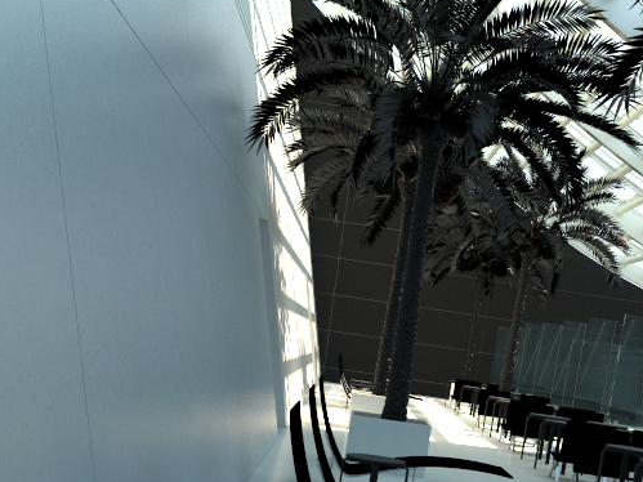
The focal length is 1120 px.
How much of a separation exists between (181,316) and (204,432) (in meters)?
1.05

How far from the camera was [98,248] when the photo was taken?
5.60 m

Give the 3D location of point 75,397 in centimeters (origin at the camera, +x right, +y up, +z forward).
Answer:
(-104, -65, 477)

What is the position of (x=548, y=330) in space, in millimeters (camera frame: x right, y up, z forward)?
(5580, -2151, 27721)

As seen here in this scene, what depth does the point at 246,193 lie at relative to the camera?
14.7 m

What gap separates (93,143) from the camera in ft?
19.0

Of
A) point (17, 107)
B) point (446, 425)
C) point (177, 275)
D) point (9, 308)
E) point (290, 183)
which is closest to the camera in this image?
point (9, 308)

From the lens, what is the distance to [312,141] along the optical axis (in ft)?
63.3

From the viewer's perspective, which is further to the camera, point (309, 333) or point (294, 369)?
point (309, 333)

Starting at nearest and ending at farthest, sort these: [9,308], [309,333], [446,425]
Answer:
1. [9,308]
2. [446,425]
3. [309,333]

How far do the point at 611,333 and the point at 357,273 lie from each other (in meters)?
17.6

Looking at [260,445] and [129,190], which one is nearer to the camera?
[129,190]

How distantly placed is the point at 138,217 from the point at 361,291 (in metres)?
32.3

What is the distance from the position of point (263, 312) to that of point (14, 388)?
11632 millimetres

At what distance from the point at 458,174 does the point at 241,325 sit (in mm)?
8711

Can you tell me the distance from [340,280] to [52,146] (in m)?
34.2

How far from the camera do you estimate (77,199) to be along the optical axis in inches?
208

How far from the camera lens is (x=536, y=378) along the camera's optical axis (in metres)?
27.6

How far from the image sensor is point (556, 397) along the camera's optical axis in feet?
81.3

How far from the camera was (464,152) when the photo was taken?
498 inches

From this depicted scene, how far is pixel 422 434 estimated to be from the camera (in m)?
13.6

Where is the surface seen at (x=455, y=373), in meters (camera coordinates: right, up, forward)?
(4.61, -4.46, 38.63)

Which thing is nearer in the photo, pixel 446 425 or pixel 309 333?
pixel 446 425
